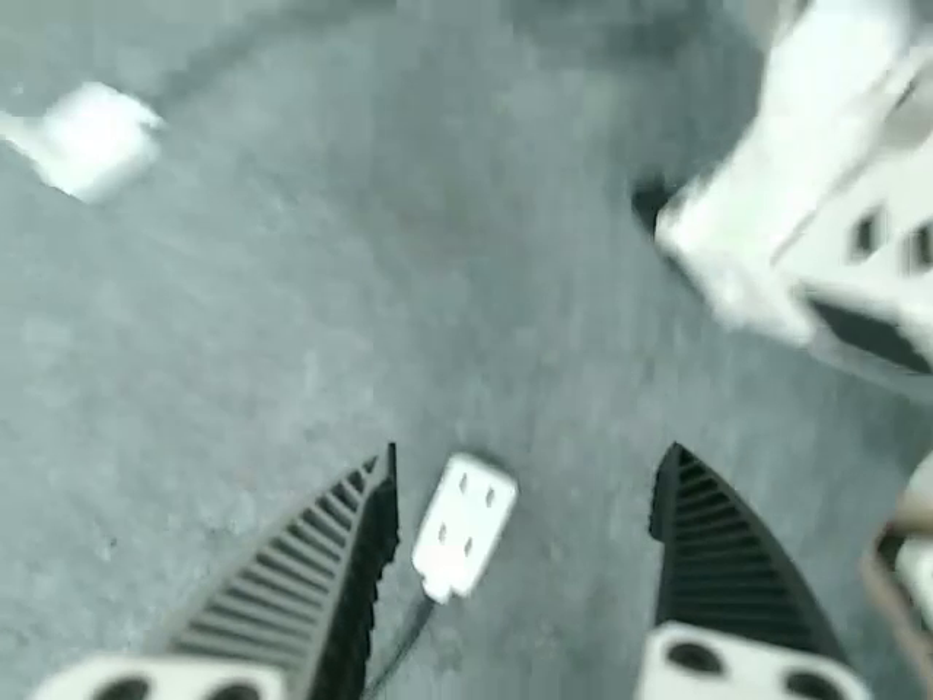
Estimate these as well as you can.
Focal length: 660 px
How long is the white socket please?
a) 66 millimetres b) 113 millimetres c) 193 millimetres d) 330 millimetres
a) 66 millimetres
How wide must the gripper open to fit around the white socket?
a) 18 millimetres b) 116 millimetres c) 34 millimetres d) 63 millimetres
c) 34 millimetres
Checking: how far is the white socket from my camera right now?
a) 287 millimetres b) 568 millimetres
a) 287 millimetres
